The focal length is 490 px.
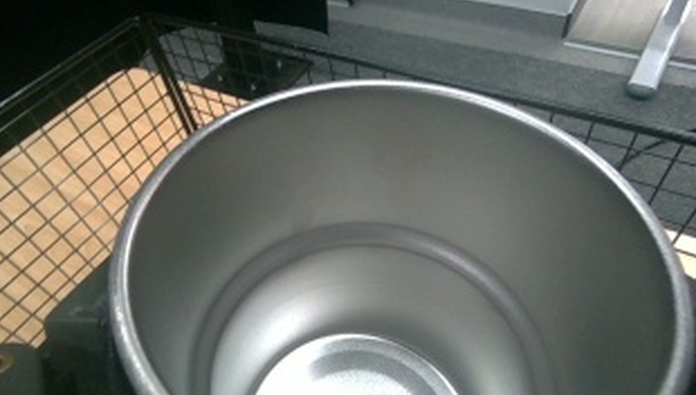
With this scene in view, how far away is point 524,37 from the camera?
1.59 metres

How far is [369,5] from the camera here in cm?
182.4

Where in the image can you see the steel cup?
[391, 290]

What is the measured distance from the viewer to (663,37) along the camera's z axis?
1446 millimetres

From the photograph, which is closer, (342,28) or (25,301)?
(25,301)

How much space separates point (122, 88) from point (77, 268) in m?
0.24

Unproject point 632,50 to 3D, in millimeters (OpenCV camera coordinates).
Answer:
(836, -432, 1486)

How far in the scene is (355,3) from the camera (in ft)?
6.08

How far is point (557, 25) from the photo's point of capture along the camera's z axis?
5.051ft

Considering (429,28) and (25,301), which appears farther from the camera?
(429,28)

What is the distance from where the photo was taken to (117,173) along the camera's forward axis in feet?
1.43

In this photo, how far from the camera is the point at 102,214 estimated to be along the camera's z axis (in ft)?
1.31

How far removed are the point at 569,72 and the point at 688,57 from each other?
34.5 cm

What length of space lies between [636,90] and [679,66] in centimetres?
21.4

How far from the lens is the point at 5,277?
1.169 feet

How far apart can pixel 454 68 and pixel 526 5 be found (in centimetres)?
32.0

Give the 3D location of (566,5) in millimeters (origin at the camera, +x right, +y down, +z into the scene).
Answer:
(656, -575, 1514)
